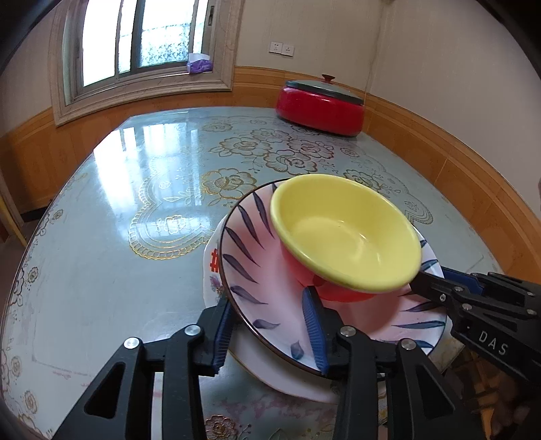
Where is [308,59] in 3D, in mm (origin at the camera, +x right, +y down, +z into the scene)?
(272, -1234, 1039)

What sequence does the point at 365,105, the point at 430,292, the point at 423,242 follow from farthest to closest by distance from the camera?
the point at 365,105, the point at 423,242, the point at 430,292

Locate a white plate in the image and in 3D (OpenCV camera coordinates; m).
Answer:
(211,264), at (-0.040, 0.019, 0.137)

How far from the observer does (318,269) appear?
9.7 cm

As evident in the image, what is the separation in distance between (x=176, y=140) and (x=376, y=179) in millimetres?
466

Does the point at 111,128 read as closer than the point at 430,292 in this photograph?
No

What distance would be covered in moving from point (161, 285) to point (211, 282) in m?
0.082

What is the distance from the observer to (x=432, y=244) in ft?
0.906

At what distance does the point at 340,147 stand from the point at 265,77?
3.370 ft

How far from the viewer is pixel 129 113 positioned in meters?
0.972

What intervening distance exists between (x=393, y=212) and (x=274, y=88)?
1.431 metres

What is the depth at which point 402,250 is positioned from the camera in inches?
5.07

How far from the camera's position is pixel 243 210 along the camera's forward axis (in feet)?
0.490

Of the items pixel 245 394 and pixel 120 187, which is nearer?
pixel 245 394

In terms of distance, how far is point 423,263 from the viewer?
13.9 cm

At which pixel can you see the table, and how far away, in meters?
(118, 203), 0.244 meters

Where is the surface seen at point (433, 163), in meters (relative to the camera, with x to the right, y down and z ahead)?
(1.019, -0.452, 0.935)

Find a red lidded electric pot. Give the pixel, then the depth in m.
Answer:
(320, 105), 0.517 m

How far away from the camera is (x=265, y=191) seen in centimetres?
16.7

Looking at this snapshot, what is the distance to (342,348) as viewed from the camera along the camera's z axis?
69mm
